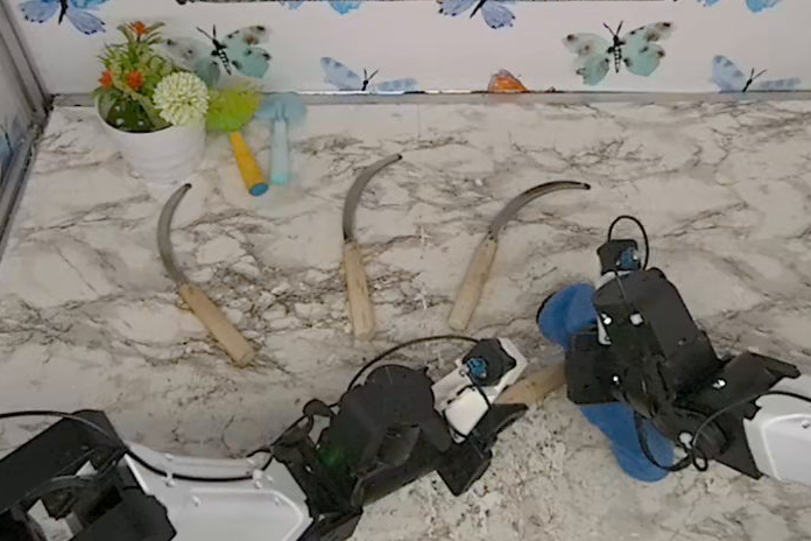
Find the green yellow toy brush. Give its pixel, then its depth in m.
(232, 112), 1.197 m
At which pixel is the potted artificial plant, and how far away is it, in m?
(152, 107), 1.025 m
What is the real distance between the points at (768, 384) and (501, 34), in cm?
68.5
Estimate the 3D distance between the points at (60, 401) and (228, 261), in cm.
23.9
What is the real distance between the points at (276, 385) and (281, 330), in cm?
6.6
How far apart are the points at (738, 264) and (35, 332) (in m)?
0.83
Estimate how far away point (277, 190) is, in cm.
113.0
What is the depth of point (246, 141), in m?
1.18
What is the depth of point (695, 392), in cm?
66.4
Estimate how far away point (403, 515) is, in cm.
86.8
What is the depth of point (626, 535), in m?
0.86
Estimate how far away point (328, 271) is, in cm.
105.4
